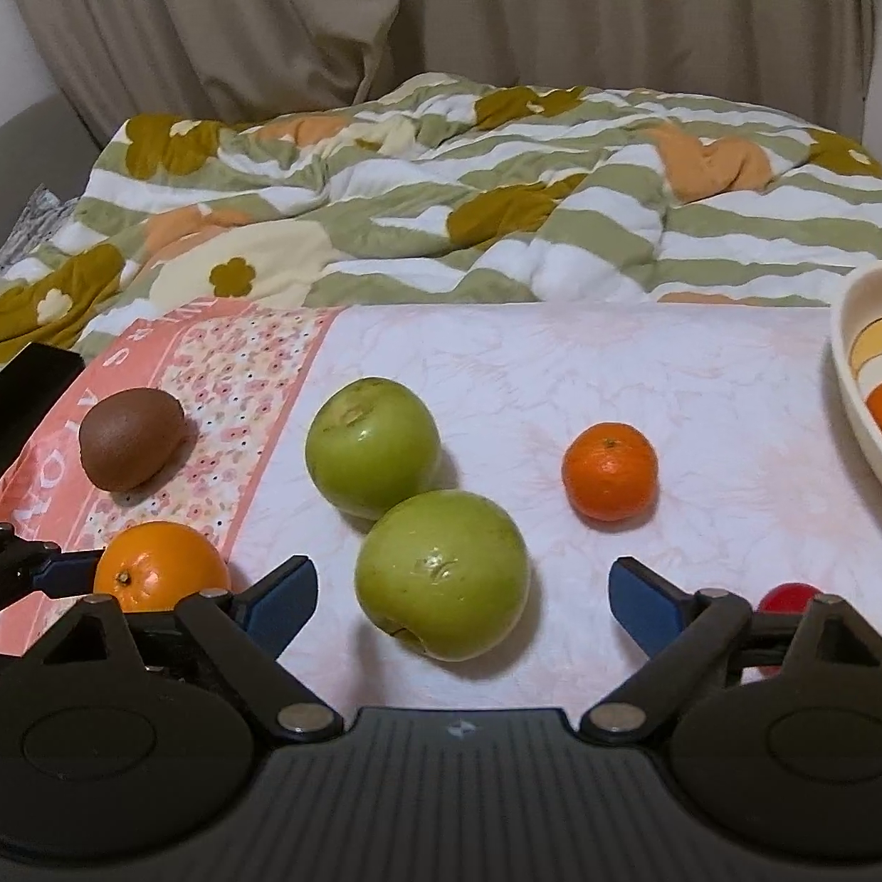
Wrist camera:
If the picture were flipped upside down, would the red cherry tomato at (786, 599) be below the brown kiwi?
No.
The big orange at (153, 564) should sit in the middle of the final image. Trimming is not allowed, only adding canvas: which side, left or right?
Left.
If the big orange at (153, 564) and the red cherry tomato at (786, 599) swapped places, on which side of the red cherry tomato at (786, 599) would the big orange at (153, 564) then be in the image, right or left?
Right.
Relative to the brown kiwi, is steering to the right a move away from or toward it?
Away from.
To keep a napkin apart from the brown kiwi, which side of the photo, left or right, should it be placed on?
Right.
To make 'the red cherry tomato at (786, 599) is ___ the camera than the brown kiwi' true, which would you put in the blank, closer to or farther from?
Closer to.
